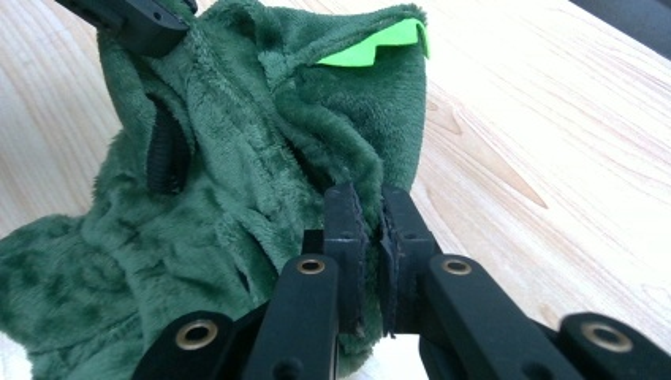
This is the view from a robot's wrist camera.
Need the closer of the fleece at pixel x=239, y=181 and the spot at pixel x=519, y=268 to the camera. The fleece at pixel x=239, y=181
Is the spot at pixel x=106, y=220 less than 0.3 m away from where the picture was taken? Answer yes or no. Yes
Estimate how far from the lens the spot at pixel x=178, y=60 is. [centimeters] Approximately 12.6 cm
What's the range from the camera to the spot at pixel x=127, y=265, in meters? Approximately 0.169 m
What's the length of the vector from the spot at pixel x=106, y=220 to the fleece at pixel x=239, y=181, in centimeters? Approximately 9.5 cm
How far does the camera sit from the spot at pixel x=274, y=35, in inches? Approximately 5.6 in
